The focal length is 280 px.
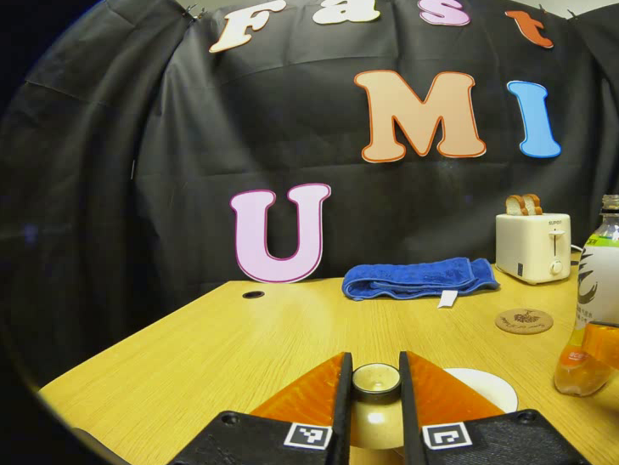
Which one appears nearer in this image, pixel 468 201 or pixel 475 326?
pixel 475 326

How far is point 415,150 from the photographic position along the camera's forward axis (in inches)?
26.71

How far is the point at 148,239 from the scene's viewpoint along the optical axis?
2.453 ft

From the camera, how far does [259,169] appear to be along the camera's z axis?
807 mm

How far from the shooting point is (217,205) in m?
0.828

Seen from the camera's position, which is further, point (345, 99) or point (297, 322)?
point (345, 99)

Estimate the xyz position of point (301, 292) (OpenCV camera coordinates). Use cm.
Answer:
(-2.2, 16.1, 64.3)

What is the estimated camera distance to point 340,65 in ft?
2.283

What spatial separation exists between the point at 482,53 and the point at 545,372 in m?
1.033

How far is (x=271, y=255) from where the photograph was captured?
81.7cm

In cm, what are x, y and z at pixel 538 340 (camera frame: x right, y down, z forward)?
(27.5, 15.9, 22.4)

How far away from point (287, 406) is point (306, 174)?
731 mm

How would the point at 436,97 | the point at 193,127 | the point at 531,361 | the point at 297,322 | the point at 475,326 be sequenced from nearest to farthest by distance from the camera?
the point at 531,361 < the point at 475,326 < the point at 297,322 < the point at 436,97 < the point at 193,127

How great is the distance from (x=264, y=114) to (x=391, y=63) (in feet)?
1.426

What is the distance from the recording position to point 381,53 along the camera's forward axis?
0.667 meters

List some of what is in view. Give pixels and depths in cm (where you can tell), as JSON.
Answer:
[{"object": "folded blue towel", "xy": [420, 278], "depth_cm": 54.1}, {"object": "cream teacup lid", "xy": [376, 429]}, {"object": "bottle", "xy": [603, 289], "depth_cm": 9.1}]

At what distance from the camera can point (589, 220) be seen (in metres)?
0.531

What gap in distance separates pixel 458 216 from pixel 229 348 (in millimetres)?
670
